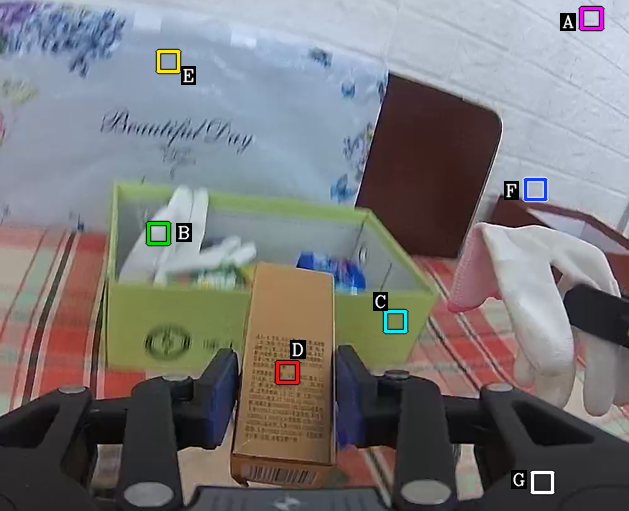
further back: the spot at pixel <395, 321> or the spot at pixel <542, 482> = The spot at pixel <395, 321>.
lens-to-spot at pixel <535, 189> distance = 0.75 m.
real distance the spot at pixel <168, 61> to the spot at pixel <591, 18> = 0.68 m.
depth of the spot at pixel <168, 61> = 0.45 m.
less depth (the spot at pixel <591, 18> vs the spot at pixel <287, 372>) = The spot at pixel <287, 372>.
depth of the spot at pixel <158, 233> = 0.38 m.
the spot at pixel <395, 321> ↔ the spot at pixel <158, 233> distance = 0.22 m.
